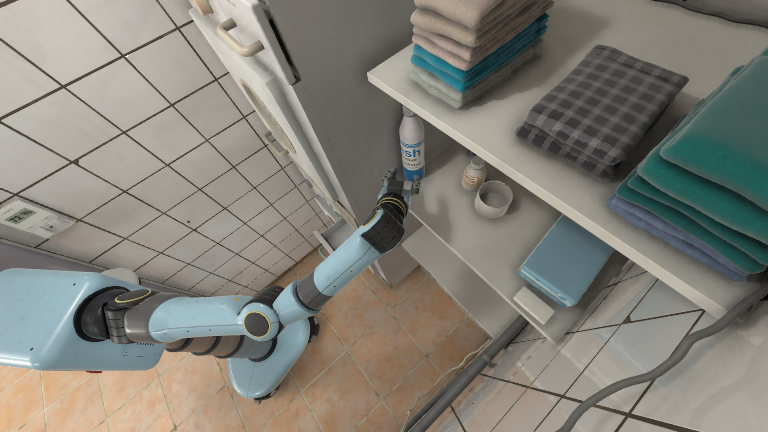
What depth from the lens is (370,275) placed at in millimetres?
1900

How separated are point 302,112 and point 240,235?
115.2 centimetres

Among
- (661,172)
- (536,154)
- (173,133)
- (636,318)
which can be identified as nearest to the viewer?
(661,172)

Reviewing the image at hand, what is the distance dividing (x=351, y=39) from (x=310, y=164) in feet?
1.100

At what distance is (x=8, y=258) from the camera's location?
81.4cm

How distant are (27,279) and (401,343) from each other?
5.072 ft

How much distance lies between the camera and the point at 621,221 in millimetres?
313

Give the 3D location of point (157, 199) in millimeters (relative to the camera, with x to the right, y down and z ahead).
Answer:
(-880, -64, 1047)

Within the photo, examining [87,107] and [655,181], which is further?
[87,107]

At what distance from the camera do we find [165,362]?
71.25 inches

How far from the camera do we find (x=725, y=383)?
22.6 cm

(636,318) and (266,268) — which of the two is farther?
(266,268)

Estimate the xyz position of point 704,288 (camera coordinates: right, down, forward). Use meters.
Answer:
(0.322, 0.073, 0.271)

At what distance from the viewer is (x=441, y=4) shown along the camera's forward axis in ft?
1.105

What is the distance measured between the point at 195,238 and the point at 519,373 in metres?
1.401

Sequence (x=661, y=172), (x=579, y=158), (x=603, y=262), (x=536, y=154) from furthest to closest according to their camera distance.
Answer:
(x=603, y=262) > (x=536, y=154) > (x=579, y=158) > (x=661, y=172)

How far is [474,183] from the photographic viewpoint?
78.5cm

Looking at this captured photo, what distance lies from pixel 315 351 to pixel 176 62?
5.303 feet

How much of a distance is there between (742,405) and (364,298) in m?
1.729

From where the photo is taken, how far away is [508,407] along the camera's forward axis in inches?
21.97

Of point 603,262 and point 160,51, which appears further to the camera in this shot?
point 160,51

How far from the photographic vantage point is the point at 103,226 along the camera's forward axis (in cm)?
98.4

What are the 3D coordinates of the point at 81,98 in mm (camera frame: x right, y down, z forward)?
(-831, -323, 740)
